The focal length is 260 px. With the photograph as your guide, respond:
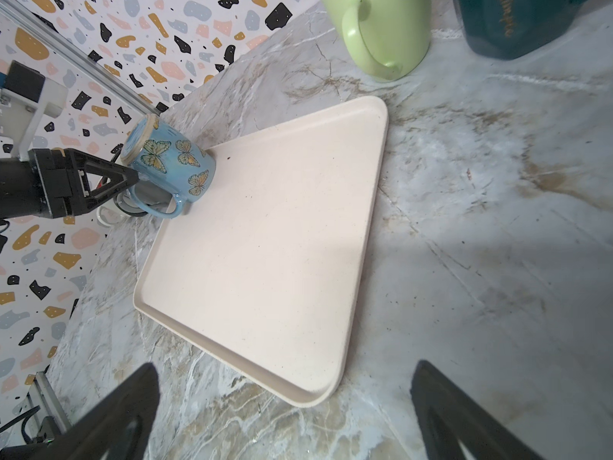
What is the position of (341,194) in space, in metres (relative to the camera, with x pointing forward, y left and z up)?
(0.252, -0.032, 0.032)

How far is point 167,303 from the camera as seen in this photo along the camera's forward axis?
13.87 inches

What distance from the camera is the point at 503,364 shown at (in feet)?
0.492

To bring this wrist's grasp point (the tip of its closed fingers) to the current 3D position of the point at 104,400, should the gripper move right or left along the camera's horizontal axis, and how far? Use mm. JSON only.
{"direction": "left", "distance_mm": 50}

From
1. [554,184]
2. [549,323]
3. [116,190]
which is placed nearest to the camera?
[549,323]

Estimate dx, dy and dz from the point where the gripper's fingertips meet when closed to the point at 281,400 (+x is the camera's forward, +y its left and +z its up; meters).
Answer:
(0.116, 0.014, -0.080)

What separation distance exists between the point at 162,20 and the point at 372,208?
64.6 centimetres

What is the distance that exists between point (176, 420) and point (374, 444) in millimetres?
216

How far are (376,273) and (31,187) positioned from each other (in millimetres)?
354

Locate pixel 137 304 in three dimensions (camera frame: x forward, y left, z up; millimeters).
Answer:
(385, 267, -109)

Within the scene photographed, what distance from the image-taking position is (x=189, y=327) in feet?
1.009

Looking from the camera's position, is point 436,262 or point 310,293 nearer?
point 436,262

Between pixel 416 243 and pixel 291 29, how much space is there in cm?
43.9

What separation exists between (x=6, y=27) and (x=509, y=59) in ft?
3.220

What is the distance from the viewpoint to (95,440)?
2.35 inches

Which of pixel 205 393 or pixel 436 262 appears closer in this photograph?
pixel 436 262

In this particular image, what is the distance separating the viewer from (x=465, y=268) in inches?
6.93

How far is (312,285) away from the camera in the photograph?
231 mm

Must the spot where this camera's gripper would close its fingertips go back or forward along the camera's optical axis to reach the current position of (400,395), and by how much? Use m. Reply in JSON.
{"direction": "forward", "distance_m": 0.074}

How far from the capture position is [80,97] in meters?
0.658

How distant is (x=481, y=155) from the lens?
197 millimetres

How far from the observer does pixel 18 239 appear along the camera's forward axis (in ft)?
1.830

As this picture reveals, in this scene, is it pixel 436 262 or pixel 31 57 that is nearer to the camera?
pixel 436 262

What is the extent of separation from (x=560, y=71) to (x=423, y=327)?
18.8 centimetres

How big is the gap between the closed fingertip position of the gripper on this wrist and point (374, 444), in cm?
11.4

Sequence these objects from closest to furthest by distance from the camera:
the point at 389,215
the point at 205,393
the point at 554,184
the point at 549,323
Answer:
the point at 549,323 → the point at 554,184 → the point at 389,215 → the point at 205,393

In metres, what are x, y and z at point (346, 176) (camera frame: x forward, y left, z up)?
(0.256, -0.038, 0.049)
